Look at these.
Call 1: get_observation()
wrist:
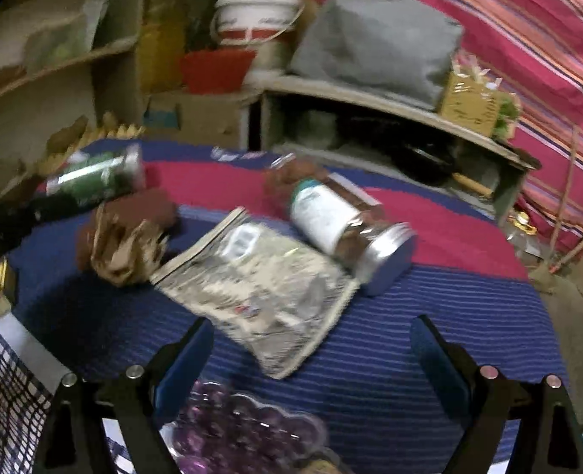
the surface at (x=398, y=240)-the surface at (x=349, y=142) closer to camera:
The surface at (x=398, y=240).
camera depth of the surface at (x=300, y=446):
9.9 cm.
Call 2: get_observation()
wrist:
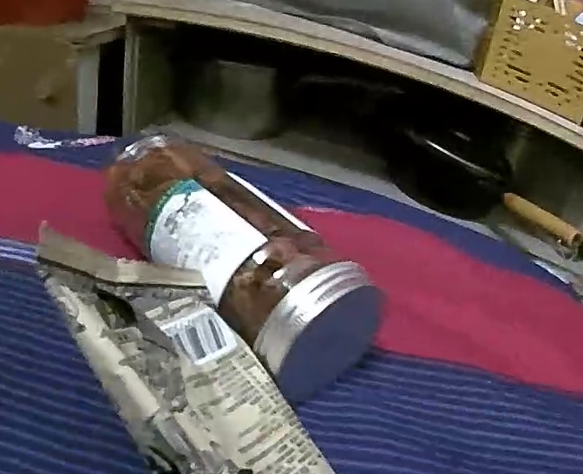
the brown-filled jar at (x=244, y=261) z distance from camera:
19.4 cm.
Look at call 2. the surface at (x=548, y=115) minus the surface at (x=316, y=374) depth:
41.4 cm.
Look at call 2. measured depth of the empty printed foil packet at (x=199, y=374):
13.5 cm.
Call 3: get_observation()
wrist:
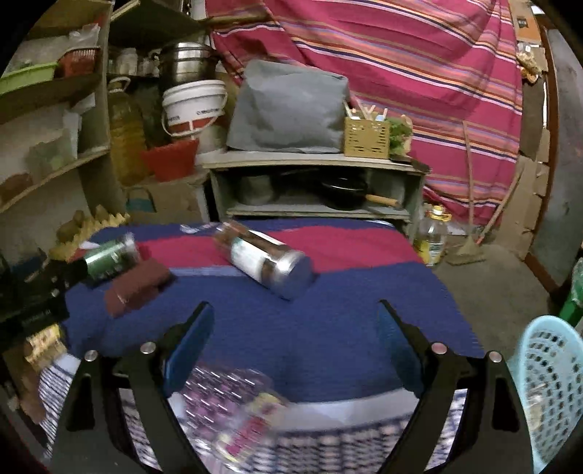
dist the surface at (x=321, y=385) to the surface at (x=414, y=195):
72.8 cm.
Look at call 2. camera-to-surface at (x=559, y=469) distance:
19.5 cm.
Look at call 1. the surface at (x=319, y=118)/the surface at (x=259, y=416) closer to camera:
The surface at (x=259, y=416).
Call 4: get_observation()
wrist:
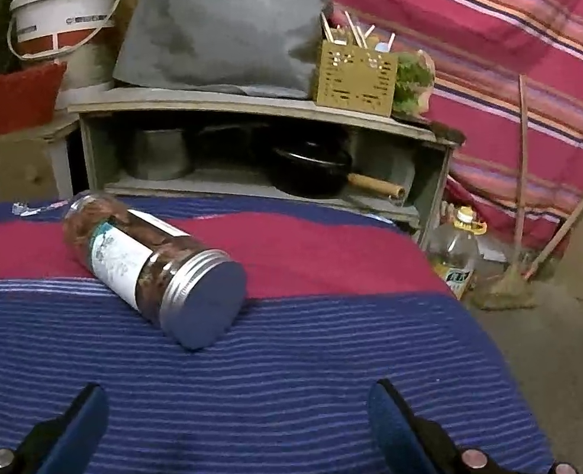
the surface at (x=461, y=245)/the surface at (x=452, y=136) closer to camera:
The surface at (x=452, y=136).
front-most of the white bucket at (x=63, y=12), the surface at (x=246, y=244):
The surface at (x=246, y=244).
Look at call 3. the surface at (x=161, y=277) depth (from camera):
26.7 cm.
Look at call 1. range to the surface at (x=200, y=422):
10.4 cm.
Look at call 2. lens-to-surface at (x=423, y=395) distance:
21.9 cm.
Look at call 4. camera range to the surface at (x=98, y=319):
21.0 cm.
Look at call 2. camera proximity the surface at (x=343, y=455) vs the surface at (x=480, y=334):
The surface at (x=343, y=455).
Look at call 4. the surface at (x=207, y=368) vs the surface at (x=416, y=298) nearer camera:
The surface at (x=207, y=368).
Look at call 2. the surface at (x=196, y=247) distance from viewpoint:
20.6 cm.
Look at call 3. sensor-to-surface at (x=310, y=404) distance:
15.3 cm.
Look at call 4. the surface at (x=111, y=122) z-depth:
70.7 cm.
